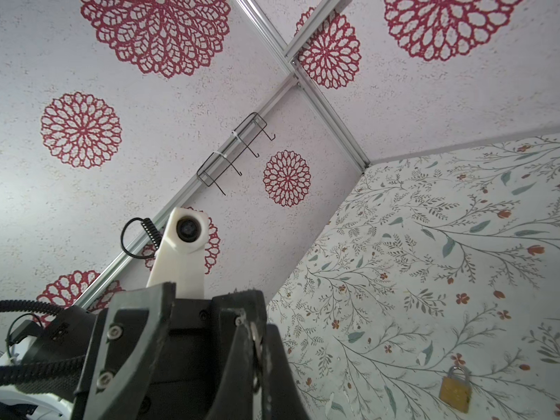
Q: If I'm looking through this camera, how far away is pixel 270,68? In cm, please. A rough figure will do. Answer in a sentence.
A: The depth is 72 cm.
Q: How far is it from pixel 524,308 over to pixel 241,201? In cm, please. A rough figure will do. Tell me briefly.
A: 58 cm
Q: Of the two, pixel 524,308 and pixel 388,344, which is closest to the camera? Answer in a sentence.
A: It looks like pixel 524,308 is nearer.
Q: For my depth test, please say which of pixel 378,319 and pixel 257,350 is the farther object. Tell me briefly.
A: Pixel 378,319, I'd say.
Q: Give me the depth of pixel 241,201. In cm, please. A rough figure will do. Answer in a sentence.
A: It's roughly 70 cm from the lens.
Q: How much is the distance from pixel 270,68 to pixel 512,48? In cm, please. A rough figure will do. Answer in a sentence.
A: I'd say 54 cm.
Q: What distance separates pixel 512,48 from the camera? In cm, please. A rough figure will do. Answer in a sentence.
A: It's 43 cm away.
